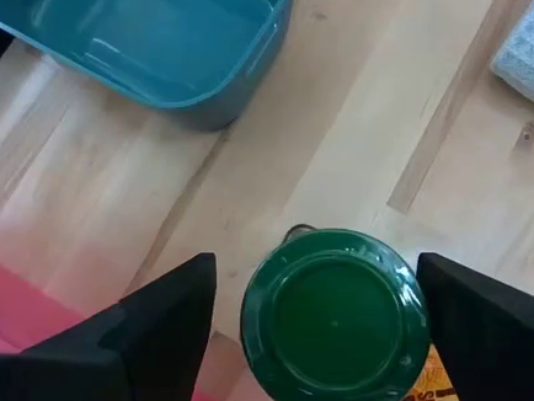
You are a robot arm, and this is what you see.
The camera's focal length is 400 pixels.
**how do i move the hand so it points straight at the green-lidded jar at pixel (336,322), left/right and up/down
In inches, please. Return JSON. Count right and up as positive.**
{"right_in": 0.1, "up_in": -0.1}

